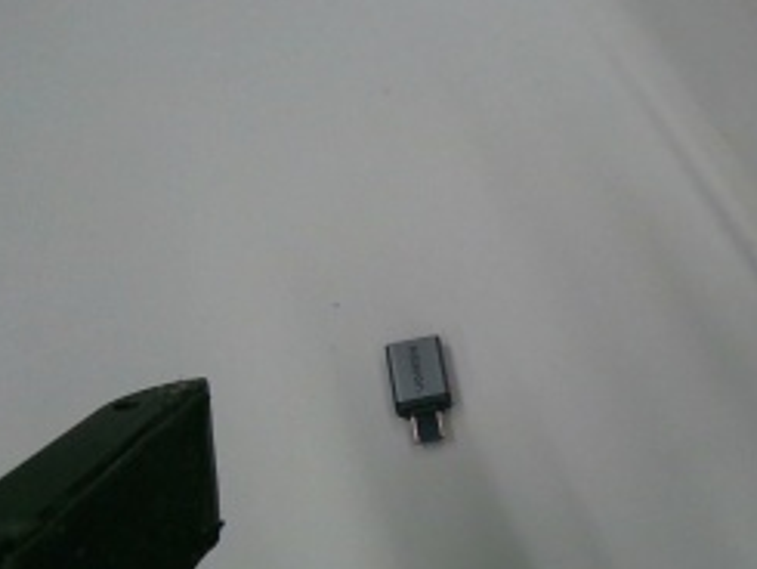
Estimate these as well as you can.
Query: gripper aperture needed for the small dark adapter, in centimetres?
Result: 1.5 cm
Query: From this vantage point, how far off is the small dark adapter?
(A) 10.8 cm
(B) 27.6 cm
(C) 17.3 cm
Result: C
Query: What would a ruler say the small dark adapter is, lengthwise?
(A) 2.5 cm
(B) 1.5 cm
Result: A
